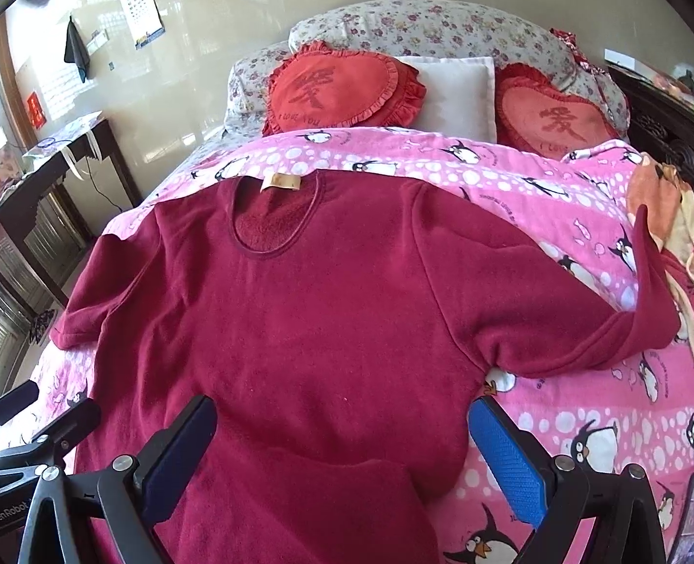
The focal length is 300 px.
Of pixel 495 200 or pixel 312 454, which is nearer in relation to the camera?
pixel 312 454

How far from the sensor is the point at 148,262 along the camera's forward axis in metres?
0.294

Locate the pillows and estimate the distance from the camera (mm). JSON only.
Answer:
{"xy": [453, 91], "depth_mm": 594}

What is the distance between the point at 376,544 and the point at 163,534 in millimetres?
167

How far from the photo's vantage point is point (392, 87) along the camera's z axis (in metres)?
0.556

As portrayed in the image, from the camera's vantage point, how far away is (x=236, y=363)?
0.231 metres

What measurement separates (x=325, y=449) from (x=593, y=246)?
306 mm

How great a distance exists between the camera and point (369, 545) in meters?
0.101

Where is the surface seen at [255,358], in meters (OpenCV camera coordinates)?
(-0.076, 0.062, 0.233)

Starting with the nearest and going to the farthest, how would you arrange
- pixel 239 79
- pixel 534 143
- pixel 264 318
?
pixel 264 318
pixel 534 143
pixel 239 79

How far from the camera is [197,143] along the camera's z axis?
1263mm

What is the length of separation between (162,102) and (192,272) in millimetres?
1409

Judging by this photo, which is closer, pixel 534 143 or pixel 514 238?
pixel 514 238

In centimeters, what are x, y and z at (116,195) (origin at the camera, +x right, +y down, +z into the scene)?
(-144.4, -59.5, 144.0)

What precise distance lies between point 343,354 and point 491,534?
0.169 m

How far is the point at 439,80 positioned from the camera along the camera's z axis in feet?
1.943

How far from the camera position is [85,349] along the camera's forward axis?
0.807 ft

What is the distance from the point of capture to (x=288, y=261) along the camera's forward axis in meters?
0.271
